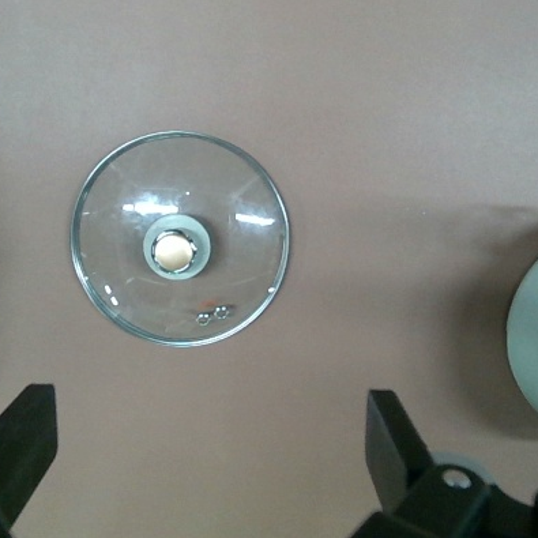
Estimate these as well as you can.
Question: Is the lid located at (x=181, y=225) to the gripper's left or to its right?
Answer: Left.

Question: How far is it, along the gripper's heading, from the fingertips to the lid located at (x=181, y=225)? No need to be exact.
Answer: ~39 cm.

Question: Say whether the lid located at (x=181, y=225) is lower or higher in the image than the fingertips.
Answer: Higher.

